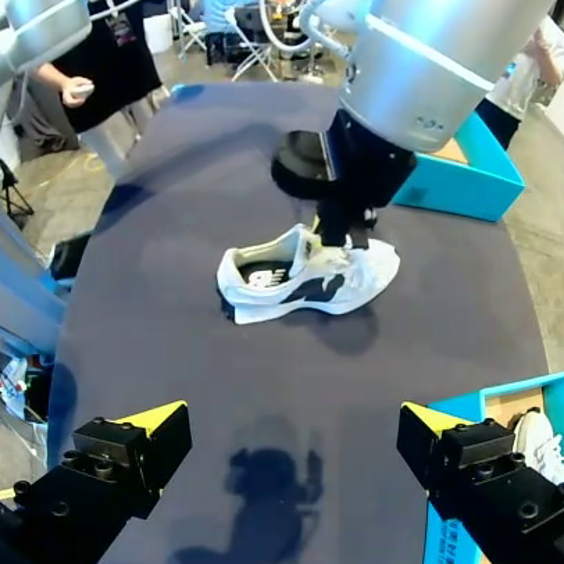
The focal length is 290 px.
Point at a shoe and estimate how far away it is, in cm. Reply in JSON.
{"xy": [329, 286], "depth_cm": 42.0}
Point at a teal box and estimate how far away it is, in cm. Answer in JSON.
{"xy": [478, 189], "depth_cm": 50.2}
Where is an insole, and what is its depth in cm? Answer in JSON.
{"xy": [266, 272], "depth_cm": 43.9}
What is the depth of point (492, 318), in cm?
48.4
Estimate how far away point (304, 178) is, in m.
0.222
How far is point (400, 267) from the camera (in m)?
0.513
